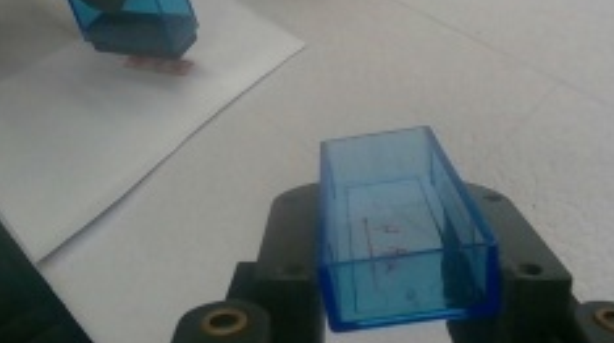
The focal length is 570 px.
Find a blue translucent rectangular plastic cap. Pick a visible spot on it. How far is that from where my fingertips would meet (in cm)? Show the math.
Where the fingertips would meet: at (380, 231), depth ≈ 11.2 cm
Blue translucent rectangular plastic cap: at (408, 250), depth ≈ 8.1 cm
Ahead = object depth − fingertip depth = 8.1 − 11.2 = -3.1 cm
Right of the fingertips ≈ 0.1 cm
Down from the fingertips ≈ 0.1 cm
Total distance = √(ahead² + right² + down²) = √((-3.1)² + 0.1² + 0.1²) = 3.1 cm
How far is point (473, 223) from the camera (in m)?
0.082
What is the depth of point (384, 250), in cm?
8.2
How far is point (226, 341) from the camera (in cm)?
6.7
